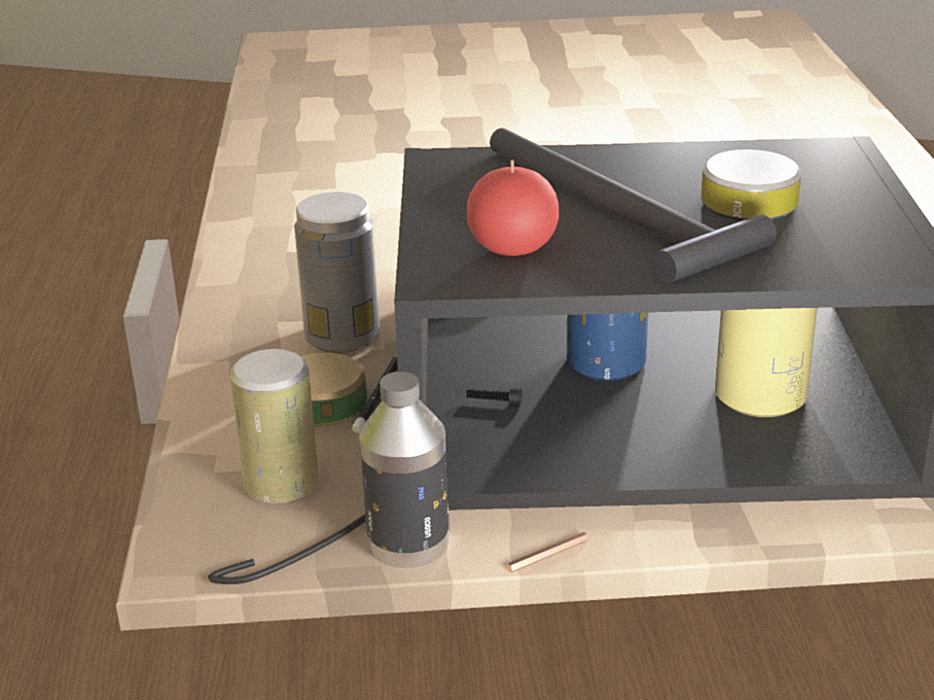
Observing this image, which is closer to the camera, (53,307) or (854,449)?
(854,449)

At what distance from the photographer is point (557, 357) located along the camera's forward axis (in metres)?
1.396

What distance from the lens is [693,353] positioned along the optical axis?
1.396m

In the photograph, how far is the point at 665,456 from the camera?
4.076ft

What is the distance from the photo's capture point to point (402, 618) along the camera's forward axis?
2.460 m

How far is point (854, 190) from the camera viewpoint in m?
1.269

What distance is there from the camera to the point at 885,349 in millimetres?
1291

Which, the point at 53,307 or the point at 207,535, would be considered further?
the point at 53,307

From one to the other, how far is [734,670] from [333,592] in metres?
1.368

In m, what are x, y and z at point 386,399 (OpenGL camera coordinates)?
(-0.062, -0.038, -1.087)

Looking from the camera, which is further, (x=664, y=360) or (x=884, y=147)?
(x=884, y=147)

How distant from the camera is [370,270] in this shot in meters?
1.414

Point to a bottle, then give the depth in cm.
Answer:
(404, 476), 109.7 cm

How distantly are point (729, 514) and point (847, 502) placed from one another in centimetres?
10.5

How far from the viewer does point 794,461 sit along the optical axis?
1231 mm

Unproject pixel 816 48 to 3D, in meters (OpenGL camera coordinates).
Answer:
(0.557, 0.481, -2.247)

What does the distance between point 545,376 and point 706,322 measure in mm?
199

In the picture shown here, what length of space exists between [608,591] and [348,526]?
22.3 cm
